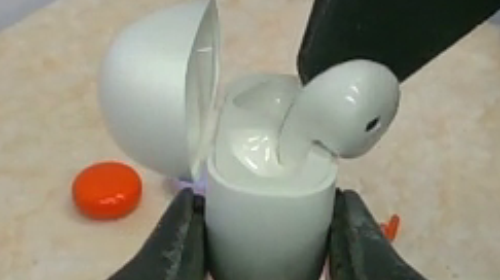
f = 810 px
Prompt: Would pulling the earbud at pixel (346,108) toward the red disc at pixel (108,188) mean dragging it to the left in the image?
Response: yes

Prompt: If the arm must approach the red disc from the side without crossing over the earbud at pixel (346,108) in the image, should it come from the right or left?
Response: left

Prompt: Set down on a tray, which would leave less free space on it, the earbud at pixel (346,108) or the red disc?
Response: the red disc

